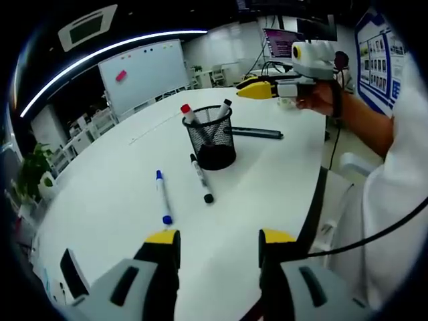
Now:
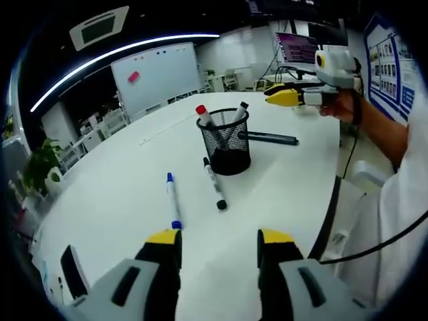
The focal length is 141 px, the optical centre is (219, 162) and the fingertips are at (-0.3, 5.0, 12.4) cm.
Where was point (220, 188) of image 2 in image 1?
[206, 183]
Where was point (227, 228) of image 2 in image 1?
[217, 222]
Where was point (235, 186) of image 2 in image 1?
[221, 180]
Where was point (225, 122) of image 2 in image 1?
[209, 119]
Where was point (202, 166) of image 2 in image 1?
[189, 162]
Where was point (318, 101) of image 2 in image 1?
[293, 93]
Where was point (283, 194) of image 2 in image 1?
[268, 186]
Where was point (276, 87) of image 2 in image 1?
[249, 80]
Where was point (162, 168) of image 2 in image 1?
[151, 166]
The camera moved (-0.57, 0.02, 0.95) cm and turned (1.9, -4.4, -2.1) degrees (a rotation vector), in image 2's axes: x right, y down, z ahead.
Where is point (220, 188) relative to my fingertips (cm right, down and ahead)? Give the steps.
In image 1: (206, 183)
Lens distortion: small
Corrected for the turn = (206, 183) rotated by (-1.9, 4.4, 2.1) degrees = (216, 187)
Parallax in x = 216 - 220 = -4 px, too small to triangulate
Depth ≈ 23.3 cm
Right of the camera = (x - centre x) · depth / focal length = (220 - 219) · 23.3 / 141 = 0.2 cm
Down from the camera = (y - centre y) · depth / focal length = (188 - 162) · 23.3 / 141 = 4.3 cm
From the fingertips = (right, down, depth) - fingertips = (0.2, 4.3, 23.3) - (-0.3, 5.0, 12.4) = (0.5, -0.7, 10.9) cm
Between the fingers? no
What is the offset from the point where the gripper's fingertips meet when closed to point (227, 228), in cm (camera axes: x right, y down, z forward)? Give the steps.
In image 1: (217, 222)
Lens distortion: small
Corrected for the turn = (217, 222) rotated by (-1.9, 4.4, 2.1) degrees = (226, 228)
Parallax in x = 226 - 227 = -1 px, too small to triangulate
Depth ≈ 17.2 cm
Right of the camera ≈ 1.1 cm
Down from the camera ≈ 8.7 cm
From the fingertips = (right, down, depth) - fingertips = (1.1, 8.7, 17.2) - (-0.3, 5.0, 12.4) = (1.4, 3.7, 4.8) cm
Between the fingers? no
